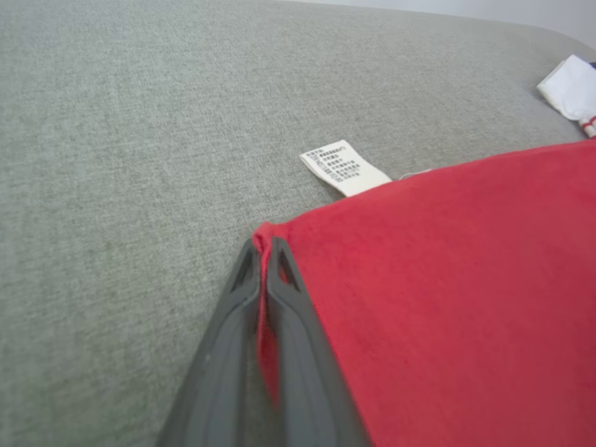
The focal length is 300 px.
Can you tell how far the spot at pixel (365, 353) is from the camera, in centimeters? 8.8 centimeters.
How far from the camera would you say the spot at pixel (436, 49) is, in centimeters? 23.8 centimeters.
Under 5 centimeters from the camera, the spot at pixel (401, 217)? No.
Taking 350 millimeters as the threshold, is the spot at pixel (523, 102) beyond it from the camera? No.
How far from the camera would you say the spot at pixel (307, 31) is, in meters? 0.199 meters.
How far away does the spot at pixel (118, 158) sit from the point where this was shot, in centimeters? 10.0 centimeters.
